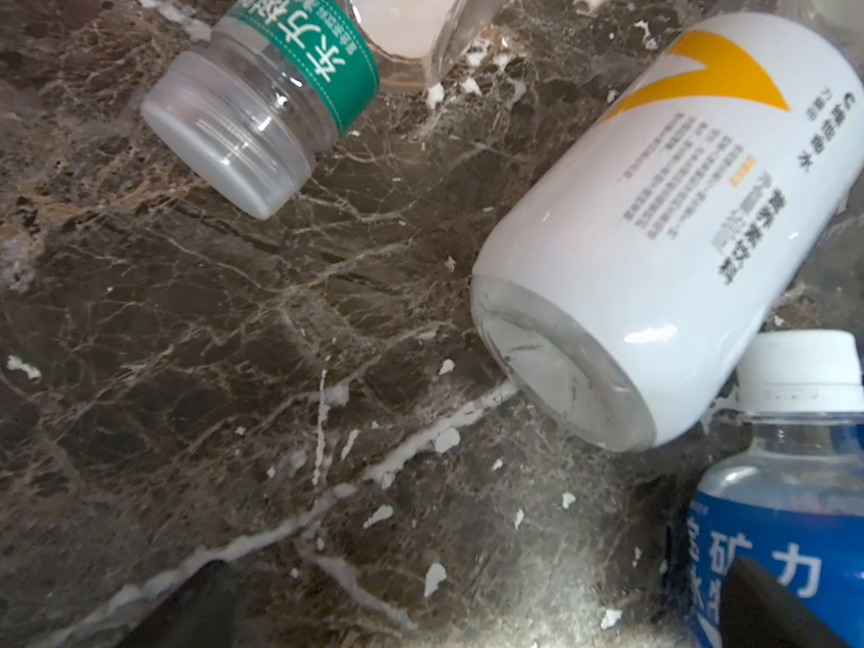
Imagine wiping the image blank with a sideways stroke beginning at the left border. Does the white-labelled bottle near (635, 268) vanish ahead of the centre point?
no
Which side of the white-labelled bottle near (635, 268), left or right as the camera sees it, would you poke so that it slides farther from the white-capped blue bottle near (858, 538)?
right
